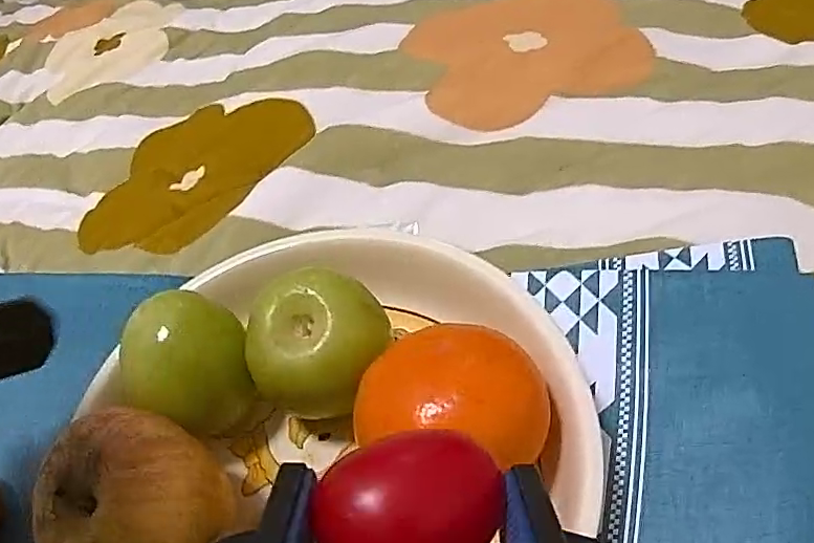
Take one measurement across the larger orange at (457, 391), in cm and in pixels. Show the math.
True size ≈ 5.8 cm
Opposite edges: (362, 377), (553, 406)
Apparent size = √((553 - 362)² + (406 - 377)²) = 193 px
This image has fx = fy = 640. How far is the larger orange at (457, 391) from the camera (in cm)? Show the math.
Depth = focal length · true size / apparent size = 640 · 5.8 / 193 = 19.2 cm
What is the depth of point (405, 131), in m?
0.631
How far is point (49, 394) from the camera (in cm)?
29.5
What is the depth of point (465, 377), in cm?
18.3
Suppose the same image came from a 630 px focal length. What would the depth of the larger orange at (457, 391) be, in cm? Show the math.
Depth = focal length · true size / apparent size = 630 · 5.8 / 193 = 18.9 cm
